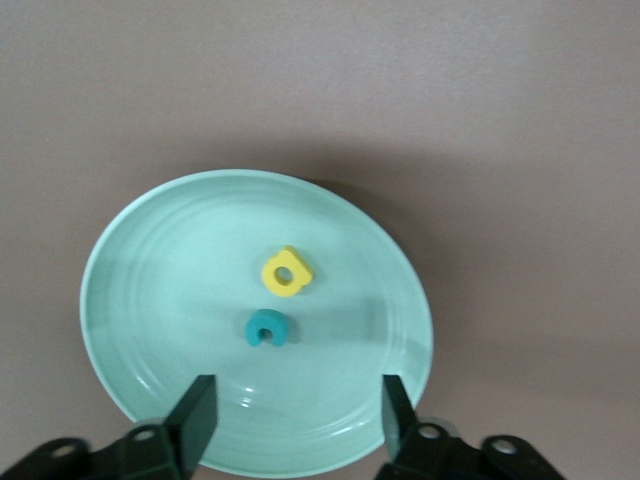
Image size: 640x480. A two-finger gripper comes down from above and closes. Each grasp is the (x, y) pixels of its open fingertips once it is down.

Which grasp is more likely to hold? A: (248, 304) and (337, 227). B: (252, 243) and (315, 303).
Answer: B

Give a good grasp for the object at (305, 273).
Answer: [[257, 295], [317, 246]]

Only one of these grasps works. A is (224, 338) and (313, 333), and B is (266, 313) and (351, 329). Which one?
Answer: A

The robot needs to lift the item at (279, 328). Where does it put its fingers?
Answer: [[238, 331], [295, 323]]

